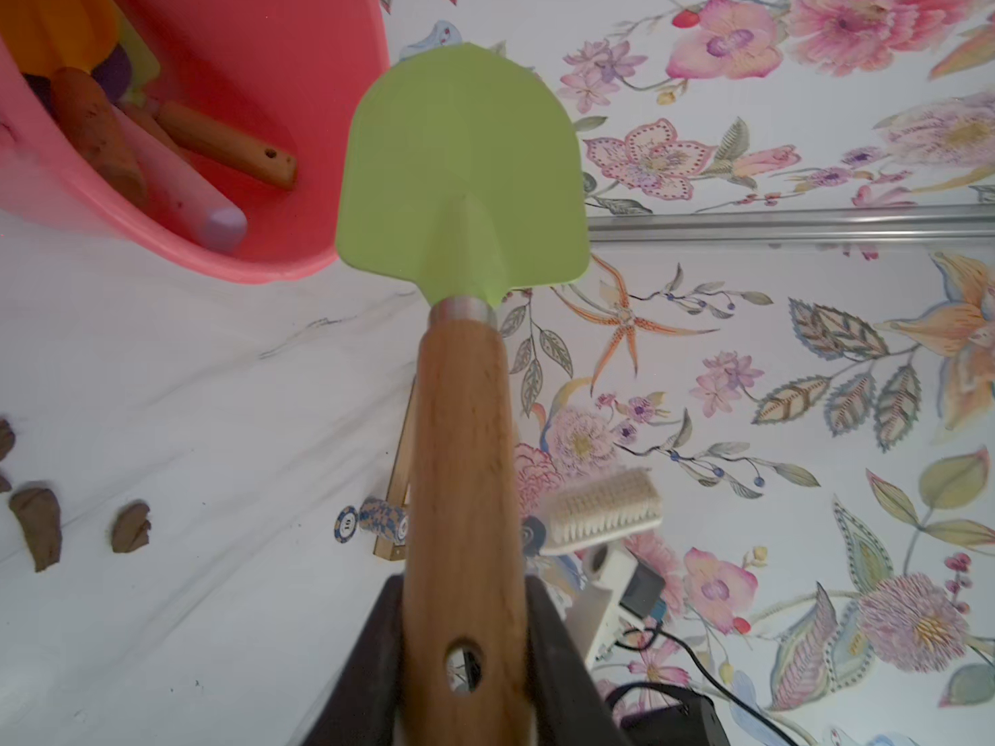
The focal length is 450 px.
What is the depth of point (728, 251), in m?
0.679
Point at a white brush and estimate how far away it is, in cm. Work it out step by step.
Pixel: (606, 510)
Endpoints: (546, 529), (658, 493)
Apparent span = √((658 - 546)² + (529 - 493)²) = 118 px
Physical span ≈ 8.0 cm
Depth = focal length × physical span / apparent span = 450 × 8.0 / 118 = 30.5 cm
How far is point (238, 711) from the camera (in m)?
0.441
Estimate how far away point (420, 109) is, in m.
0.118
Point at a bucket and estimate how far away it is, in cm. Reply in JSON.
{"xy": [261, 30], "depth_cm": 29.4}
